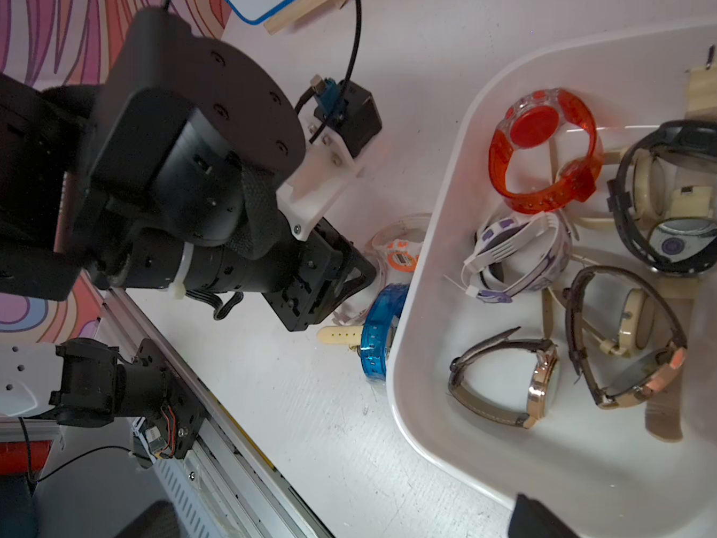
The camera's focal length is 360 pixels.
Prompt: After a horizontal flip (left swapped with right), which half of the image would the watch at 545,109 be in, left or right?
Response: Left

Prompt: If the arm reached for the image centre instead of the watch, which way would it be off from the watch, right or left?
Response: Left

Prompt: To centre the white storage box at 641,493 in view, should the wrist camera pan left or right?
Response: Right

